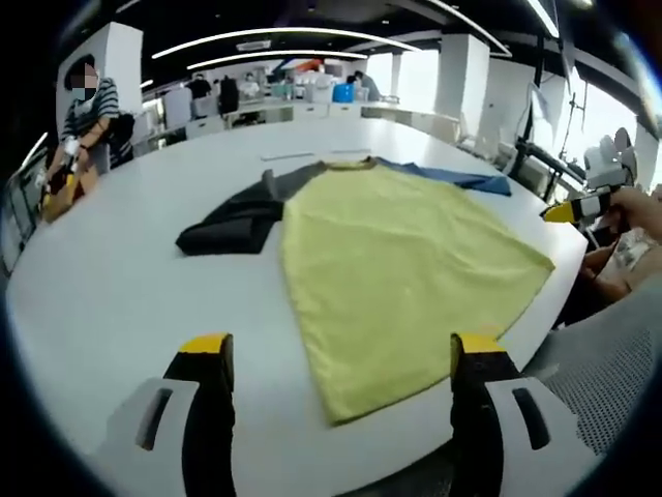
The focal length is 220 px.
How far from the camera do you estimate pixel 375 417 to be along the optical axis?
0.402 feet

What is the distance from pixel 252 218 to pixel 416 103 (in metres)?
5.22

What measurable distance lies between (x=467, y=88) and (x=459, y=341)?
14.098 ft

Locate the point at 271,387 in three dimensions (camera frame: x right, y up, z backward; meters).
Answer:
(-0.053, -0.112, -0.139)

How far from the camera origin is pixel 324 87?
6.393 ft

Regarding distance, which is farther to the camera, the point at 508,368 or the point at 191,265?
the point at 191,265

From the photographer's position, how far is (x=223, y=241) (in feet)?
0.81

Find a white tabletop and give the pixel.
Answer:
(124, 300)

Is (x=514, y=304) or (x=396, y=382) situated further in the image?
(x=514, y=304)

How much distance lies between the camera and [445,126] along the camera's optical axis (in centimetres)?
263.5

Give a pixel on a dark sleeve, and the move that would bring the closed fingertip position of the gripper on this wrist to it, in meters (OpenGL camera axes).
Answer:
(230,223), offset (-0.137, 0.078, -0.130)

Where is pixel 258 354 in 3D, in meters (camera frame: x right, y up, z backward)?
(-0.070, -0.093, -0.161)

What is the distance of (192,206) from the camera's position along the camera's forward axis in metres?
0.33

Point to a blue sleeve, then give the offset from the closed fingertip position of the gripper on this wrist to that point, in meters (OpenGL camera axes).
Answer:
[460, 178], offset (0.284, 0.204, -0.314)

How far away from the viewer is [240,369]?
5.83 inches

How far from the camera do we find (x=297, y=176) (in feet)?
1.28

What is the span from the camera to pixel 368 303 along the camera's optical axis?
0.20 metres

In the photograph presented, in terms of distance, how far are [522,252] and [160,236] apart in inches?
22.73

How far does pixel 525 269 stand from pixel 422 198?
213 millimetres

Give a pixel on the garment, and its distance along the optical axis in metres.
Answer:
(393, 259), 0.247 metres
